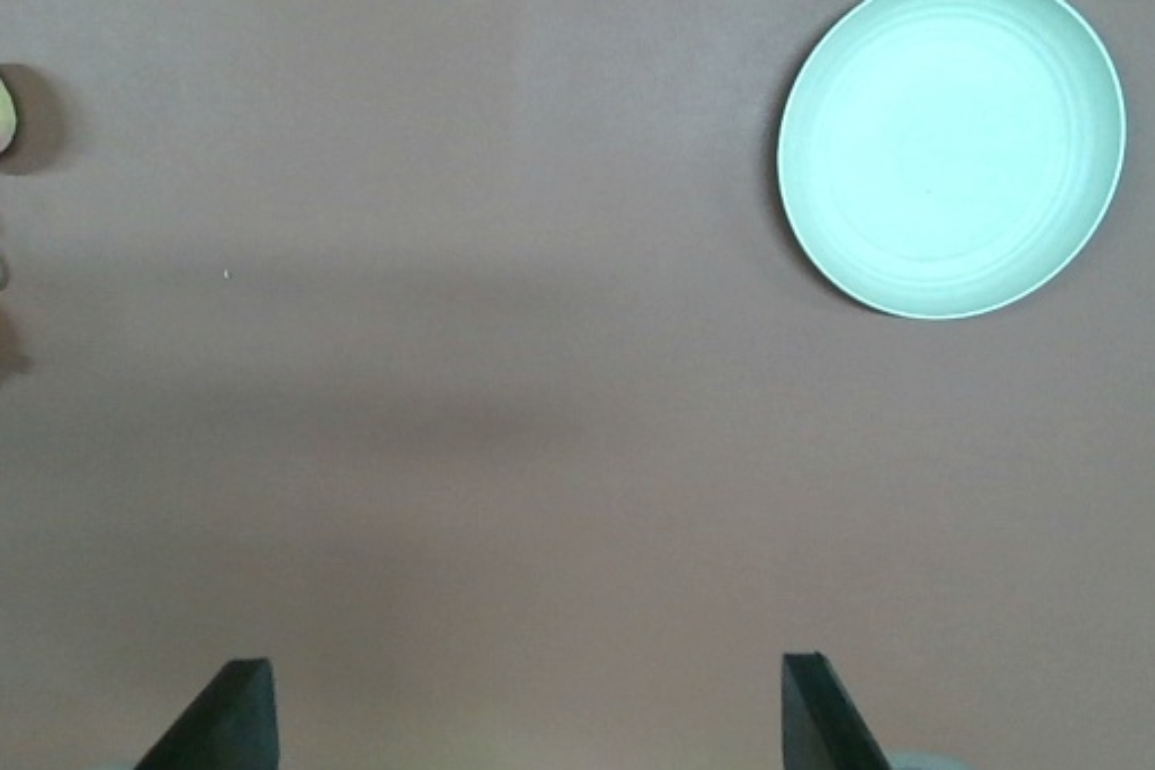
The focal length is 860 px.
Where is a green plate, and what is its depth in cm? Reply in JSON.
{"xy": [953, 143], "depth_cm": 58.4}
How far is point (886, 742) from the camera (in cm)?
69.2
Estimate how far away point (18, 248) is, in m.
0.642
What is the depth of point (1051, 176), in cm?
58.3
